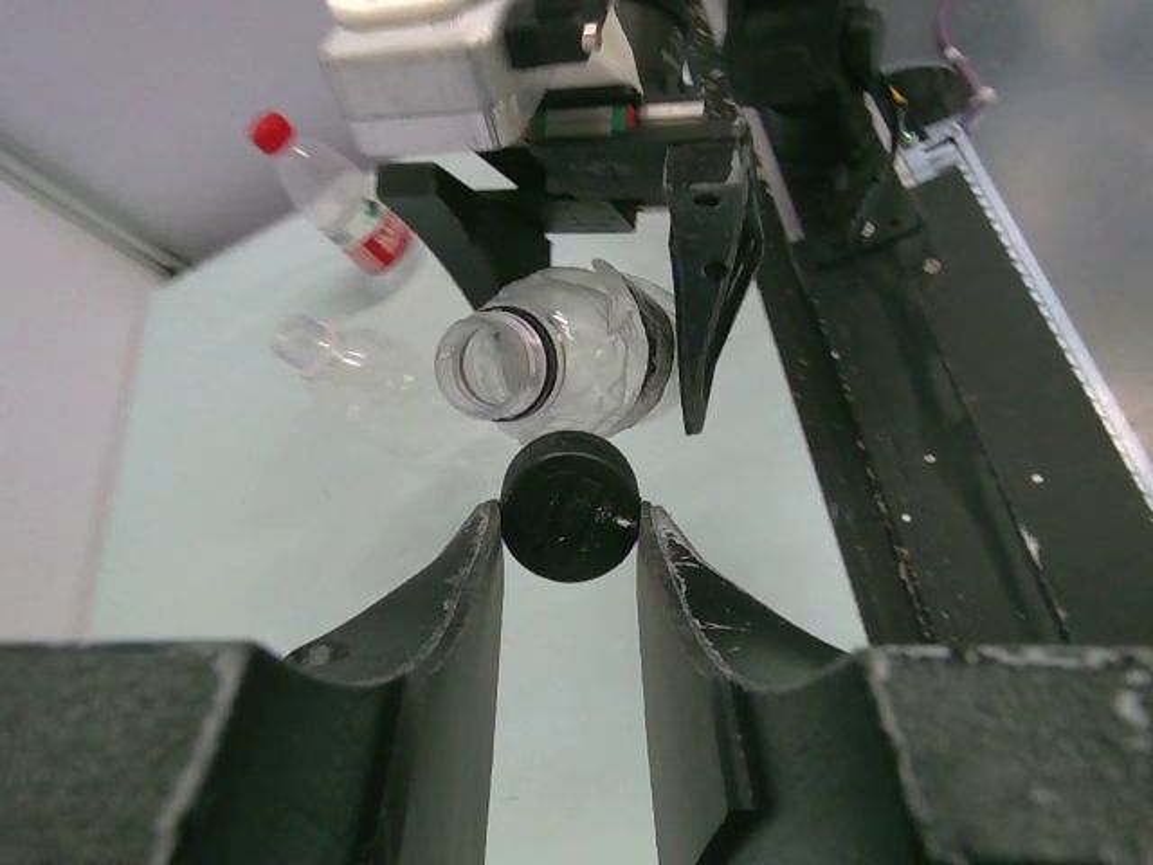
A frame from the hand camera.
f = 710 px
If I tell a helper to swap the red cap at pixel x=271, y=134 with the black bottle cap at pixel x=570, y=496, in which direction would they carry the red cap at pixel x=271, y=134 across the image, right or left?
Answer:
right
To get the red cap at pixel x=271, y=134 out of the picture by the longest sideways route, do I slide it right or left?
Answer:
right
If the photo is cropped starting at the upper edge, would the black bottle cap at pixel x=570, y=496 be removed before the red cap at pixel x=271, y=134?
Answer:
no
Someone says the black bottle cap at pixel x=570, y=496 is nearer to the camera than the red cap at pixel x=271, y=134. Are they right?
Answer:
yes
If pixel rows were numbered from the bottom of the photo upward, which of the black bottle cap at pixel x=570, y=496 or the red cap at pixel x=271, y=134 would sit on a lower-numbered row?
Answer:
the black bottle cap
